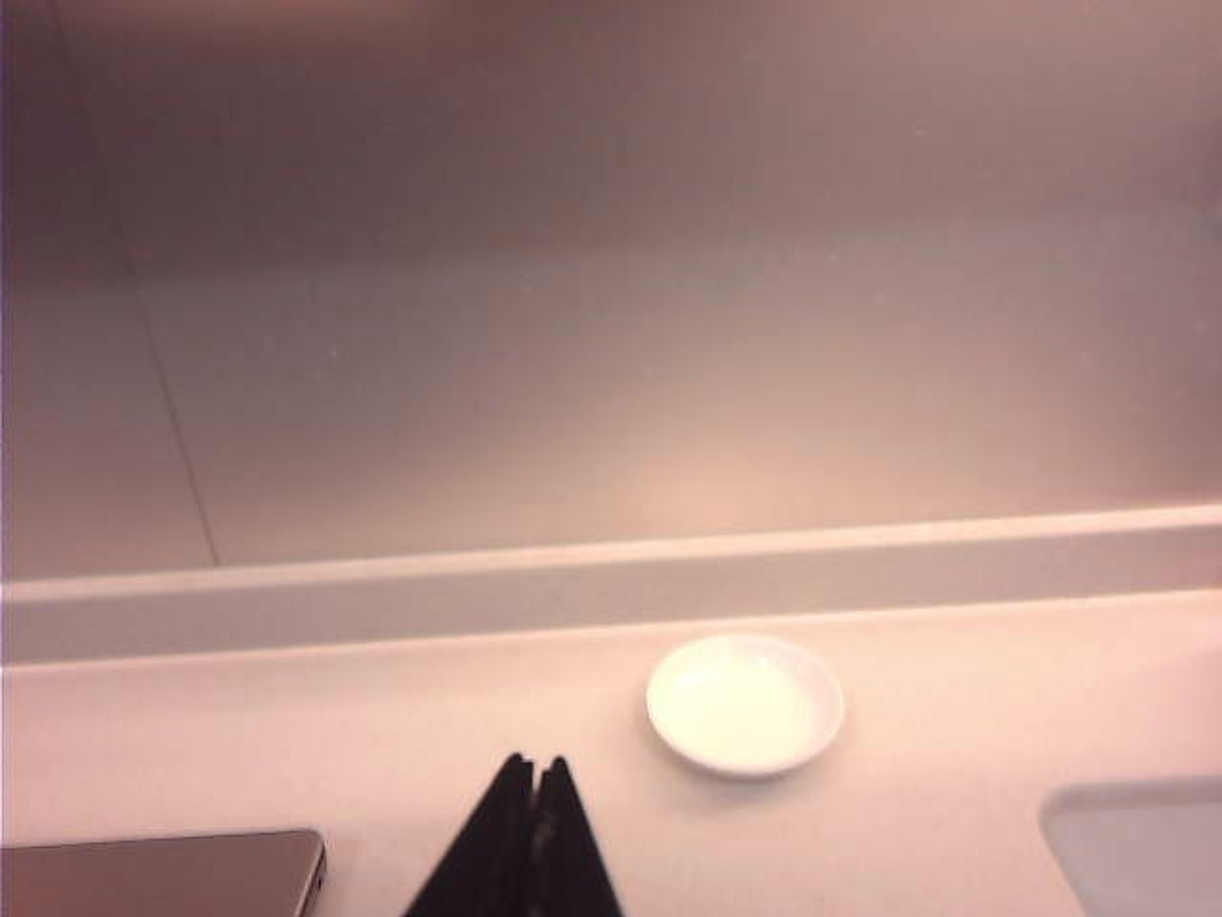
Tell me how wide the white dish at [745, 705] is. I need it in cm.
10
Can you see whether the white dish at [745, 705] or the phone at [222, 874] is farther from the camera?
white dish
